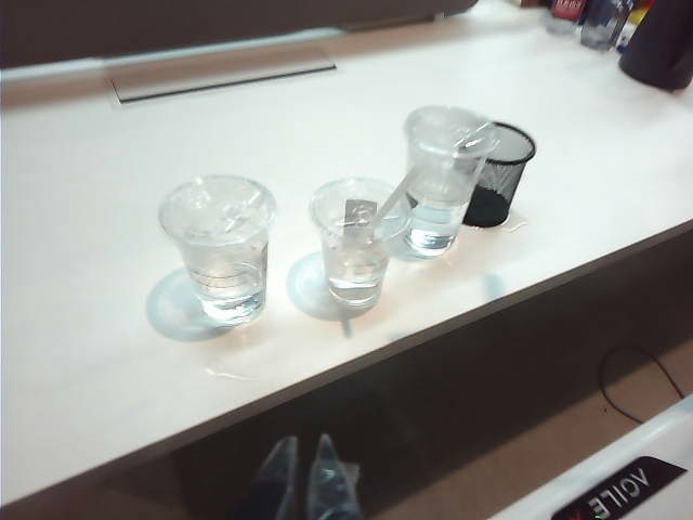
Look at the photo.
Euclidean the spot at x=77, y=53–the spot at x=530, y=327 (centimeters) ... 126.2
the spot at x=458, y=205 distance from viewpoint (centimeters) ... 51.9
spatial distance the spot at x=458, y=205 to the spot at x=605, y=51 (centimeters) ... 78.9
